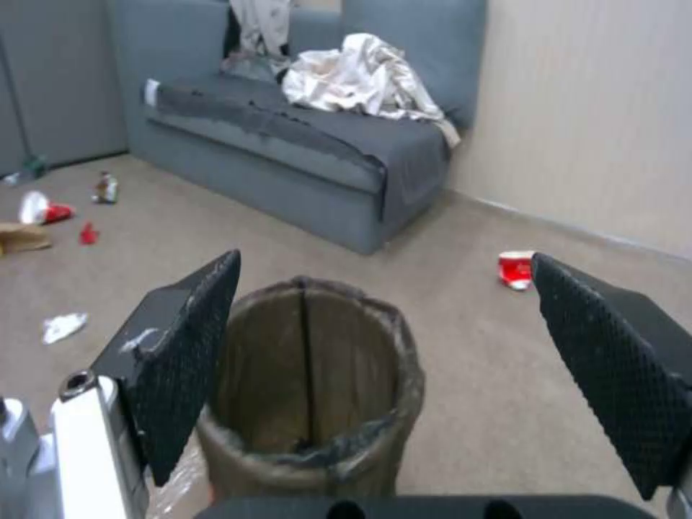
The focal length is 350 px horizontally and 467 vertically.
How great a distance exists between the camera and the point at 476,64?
1430 mm

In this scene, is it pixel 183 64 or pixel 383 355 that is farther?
pixel 183 64

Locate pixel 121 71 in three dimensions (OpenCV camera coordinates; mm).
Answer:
(-996, -664, 1547)

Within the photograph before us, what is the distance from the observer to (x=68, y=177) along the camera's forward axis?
144.9 cm

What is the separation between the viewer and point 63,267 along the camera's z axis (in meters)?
0.964

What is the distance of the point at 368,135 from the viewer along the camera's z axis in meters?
1.076

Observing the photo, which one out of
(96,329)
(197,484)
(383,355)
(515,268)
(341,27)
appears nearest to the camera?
(383,355)

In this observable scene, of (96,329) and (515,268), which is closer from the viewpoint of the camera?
(96,329)

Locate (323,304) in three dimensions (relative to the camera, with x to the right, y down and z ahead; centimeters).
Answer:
(-3.0, 3.7, 47.9)

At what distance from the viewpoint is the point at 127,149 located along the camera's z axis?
1728 millimetres

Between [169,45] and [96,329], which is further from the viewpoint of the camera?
[169,45]

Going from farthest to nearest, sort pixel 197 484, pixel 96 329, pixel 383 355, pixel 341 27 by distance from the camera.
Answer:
pixel 341 27
pixel 96 329
pixel 197 484
pixel 383 355

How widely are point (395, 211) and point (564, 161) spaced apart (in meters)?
0.827

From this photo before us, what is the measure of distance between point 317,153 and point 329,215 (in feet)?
0.528

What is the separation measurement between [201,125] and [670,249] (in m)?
1.830

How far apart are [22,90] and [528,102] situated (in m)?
2.010

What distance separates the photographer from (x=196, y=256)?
3.507 ft

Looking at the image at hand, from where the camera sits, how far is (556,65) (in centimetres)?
134.8

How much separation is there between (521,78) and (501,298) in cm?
79.9

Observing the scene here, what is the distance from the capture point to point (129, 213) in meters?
1.245

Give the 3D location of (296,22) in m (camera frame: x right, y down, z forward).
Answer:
(-0.231, -0.882, 1.661)

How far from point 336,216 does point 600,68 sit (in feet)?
3.517

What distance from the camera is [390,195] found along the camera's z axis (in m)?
1.038
